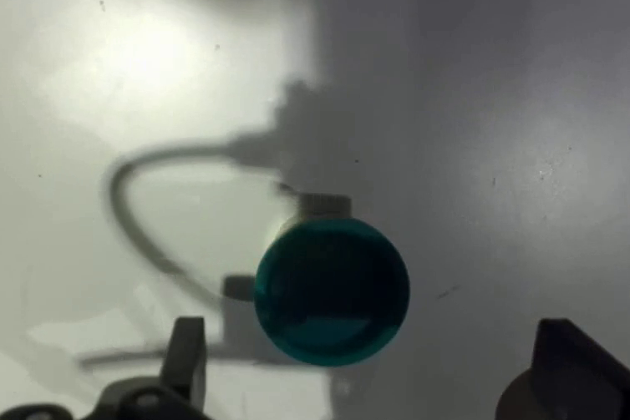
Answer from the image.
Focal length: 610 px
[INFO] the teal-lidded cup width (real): 5.1 cm.
